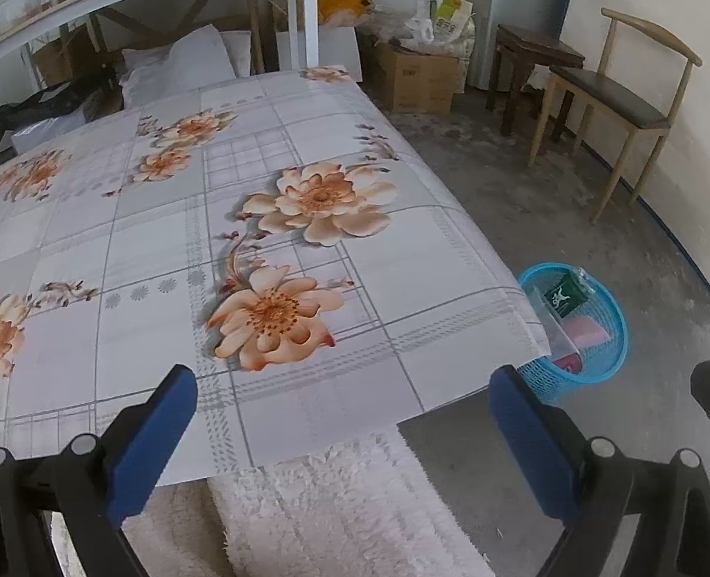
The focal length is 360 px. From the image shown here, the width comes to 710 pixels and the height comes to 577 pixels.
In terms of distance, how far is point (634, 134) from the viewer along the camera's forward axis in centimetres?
74.1

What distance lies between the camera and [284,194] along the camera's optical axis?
0.320m

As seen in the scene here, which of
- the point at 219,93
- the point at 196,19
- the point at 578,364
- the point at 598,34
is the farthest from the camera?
the point at 196,19

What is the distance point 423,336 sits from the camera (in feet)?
0.760

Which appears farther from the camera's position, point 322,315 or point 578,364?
point 578,364

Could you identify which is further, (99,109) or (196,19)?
(196,19)

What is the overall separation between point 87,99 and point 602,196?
1686 mm

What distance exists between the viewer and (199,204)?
313 mm

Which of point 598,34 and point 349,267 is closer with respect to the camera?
point 349,267

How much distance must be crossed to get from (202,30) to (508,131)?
1.312m

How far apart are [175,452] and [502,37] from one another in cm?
168.9

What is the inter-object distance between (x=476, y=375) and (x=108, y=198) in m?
0.395

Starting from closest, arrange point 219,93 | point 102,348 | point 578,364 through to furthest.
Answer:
point 102,348 → point 219,93 → point 578,364

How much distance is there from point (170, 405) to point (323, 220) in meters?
0.231

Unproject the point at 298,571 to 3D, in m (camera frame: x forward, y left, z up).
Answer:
(0.166, 0.031, -0.170)

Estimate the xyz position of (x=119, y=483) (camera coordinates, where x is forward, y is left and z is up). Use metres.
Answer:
(0.057, 0.049, -0.043)

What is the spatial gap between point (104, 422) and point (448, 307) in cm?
24.5

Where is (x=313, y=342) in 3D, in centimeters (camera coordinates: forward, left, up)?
(22.8, 2.6, -3.5)

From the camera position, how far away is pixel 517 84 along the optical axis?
3.819ft

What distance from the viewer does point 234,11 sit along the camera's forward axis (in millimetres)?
1369

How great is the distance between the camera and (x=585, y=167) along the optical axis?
4.134ft

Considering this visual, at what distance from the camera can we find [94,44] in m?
1.200

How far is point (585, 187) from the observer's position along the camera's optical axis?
46.00 inches
